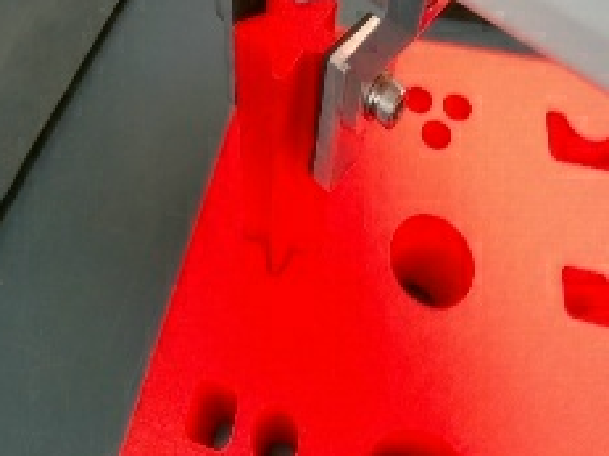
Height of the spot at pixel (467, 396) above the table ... 0.050 m
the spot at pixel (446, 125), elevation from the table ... 0.050 m
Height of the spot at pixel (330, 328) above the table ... 0.050 m
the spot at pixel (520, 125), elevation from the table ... 0.050 m
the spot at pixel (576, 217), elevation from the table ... 0.050 m
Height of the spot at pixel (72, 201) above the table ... 0.000 m
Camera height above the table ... 0.213 m
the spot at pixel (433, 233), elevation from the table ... 0.043 m
